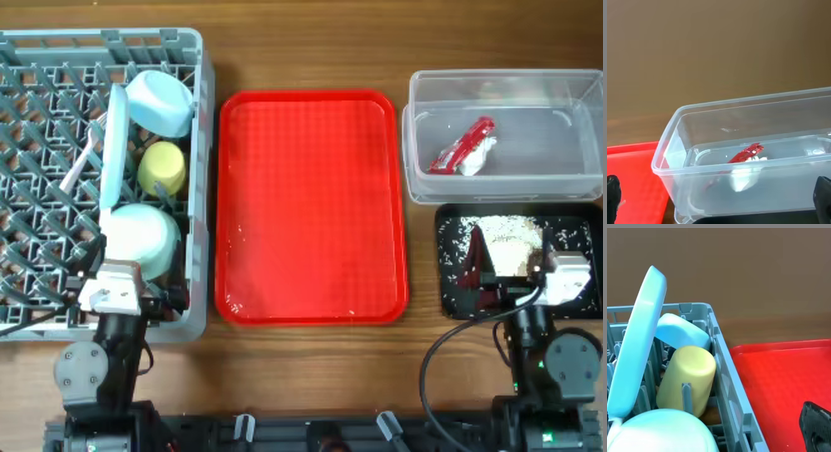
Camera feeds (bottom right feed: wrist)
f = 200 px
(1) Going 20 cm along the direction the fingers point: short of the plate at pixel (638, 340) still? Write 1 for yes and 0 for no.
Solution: 0
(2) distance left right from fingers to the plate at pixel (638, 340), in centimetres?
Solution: left by 5.6 cm
